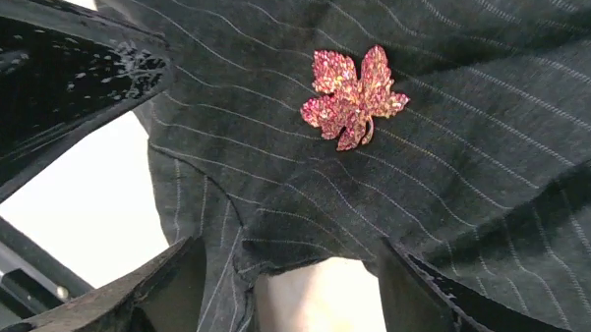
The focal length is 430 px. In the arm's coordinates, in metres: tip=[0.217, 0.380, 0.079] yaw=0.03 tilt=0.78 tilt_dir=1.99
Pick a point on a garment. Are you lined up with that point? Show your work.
Garment: at (532, 178)
Spot straight below the gripper: (325, 216)
Gap right in the image ≈ 0.078 m
Gap up in the image ≈ 0.025 m
Image right, in the arm's axes = (cos(yaw), sin(yaw)) = (cos(0.03), sin(0.03)) = (1.000, 0.030)
Image up, in the arm's axes = (-sin(yaw), cos(yaw)) = (-0.030, 1.000)
Move = gap right · image right + gap up · image up = 0.078 · (1.000, 0.030) + 0.025 · (-0.030, 1.000) = (0.077, 0.027) m
Goal = tip + move = (0.217, 0.380) + (0.077, 0.027) = (0.294, 0.407) m
Distance to move = √(0.077² + 0.027²) = 0.082 m
Lined up (within 0.02 m)? 0.082 ≥ 0.02, so no
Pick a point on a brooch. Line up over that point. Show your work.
Brooch: at (361, 99)
Spot straight below the gripper: (325, 216)
Gap right in the image ≈ 0.016 m
Gap up in the image ≈ 0.052 m
Image right, in the arm's axes = (cos(yaw), sin(yaw)) = (cos(0.03), sin(0.03)) = (1.000, 0.030)
Image up, in the arm's axes = (-sin(yaw), cos(yaw)) = (-0.030, 1.000)
Move = gap right · image right + gap up · image up = 0.016 · (1.000, 0.030) + 0.052 · (-0.030, 1.000) = (0.014, 0.052) m
Goal = tip + move = (0.217, 0.380) + (0.014, 0.052) = (0.231, 0.432) m
Distance to move = √(0.014² + 0.052²) = 0.054 m
Lined up before the move (within 0.02 m)? 0.054 ≥ 0.02, so no
